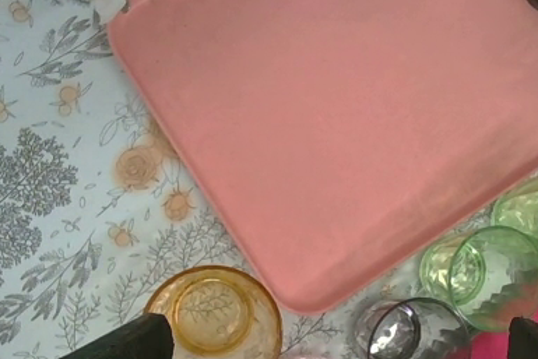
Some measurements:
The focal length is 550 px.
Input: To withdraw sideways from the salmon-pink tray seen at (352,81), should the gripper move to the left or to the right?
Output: left
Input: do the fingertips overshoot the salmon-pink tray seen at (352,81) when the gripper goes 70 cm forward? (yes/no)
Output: Yes
